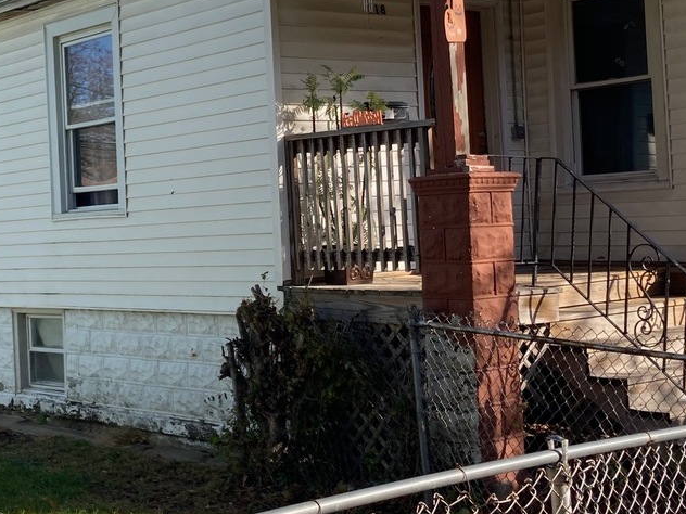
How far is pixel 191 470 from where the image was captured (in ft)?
28.4

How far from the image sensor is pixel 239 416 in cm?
824

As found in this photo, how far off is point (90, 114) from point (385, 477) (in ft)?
15.6

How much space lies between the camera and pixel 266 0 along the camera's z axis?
883 centimetres

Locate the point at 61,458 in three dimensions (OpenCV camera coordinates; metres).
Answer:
(-2.12, 1.51, 9.25)

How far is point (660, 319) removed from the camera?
8944 millimetres

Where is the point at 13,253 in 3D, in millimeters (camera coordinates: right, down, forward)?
(-3198, -35, 11807)

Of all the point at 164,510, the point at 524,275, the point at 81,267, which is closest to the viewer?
the point at 164,510

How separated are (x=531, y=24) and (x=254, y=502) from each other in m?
5.73

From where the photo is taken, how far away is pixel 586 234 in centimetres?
1093

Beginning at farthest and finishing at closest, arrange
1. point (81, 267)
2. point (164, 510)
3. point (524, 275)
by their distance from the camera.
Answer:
1. point (81, 267)
2. point (524, 275)
3. point (164, 510)

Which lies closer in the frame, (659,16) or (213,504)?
(213,504)

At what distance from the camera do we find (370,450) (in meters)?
7.76

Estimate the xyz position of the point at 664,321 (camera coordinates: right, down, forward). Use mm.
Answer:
(2055, 408, 8084)

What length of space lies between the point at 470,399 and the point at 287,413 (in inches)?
51.2

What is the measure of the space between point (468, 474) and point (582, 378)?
489 cm

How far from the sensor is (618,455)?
5.51 meters

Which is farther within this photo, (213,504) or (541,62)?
(541,62)

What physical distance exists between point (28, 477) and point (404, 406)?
2703 millimetres

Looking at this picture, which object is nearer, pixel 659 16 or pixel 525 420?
pixel 525 420

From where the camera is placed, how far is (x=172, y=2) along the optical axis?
384 inches

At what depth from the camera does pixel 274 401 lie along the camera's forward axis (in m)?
8.13

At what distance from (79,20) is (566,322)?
5169 mm
